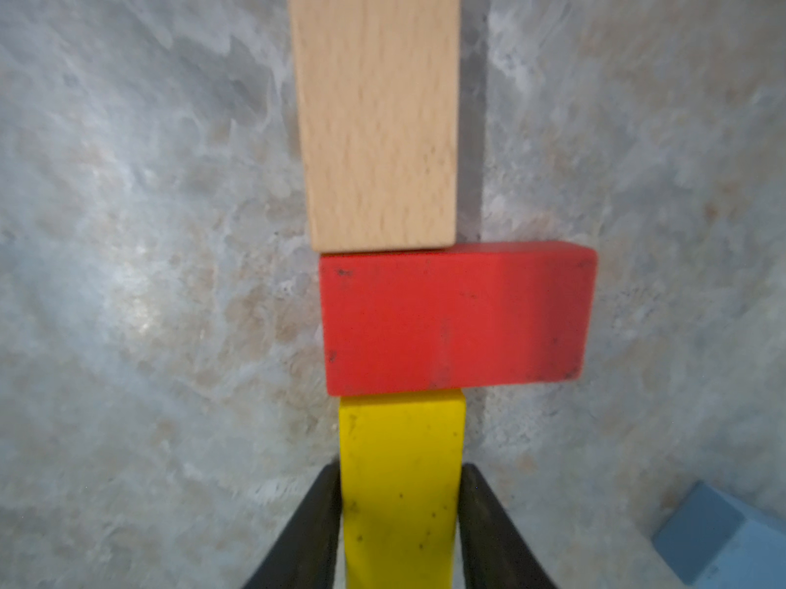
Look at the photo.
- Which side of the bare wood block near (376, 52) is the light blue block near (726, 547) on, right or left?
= right
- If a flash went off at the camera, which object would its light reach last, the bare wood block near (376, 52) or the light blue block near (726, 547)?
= the light blue block
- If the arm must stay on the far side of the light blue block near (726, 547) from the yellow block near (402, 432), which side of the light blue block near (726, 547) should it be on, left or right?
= right
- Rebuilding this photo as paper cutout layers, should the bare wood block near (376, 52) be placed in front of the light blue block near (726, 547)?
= yes
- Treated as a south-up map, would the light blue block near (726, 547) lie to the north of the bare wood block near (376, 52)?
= yes
